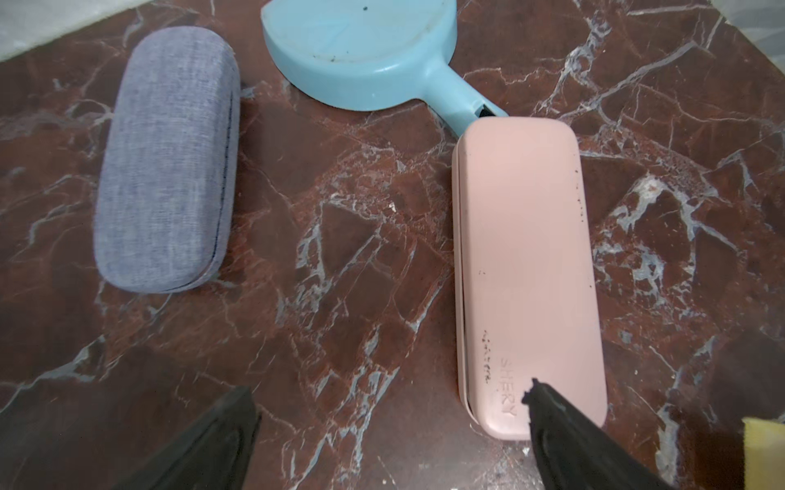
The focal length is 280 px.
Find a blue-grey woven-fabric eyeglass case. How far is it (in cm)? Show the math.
Location: (170, 157)
Edge pixels: (154, 292), (185, 26)
Apparent span = sqrt((185 - 154)^2 + (292 - 26)^2) = 268 px
True span ≈ 15.6 cm
Depth = focal length * true span / apparent span = 280 * 15.6 / 268 = 16.3 cm
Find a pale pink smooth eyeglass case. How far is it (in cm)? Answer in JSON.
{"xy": [524, 269], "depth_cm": 14.7}
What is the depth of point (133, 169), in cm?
14.9
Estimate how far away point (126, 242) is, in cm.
14.2
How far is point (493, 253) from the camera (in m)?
0.148
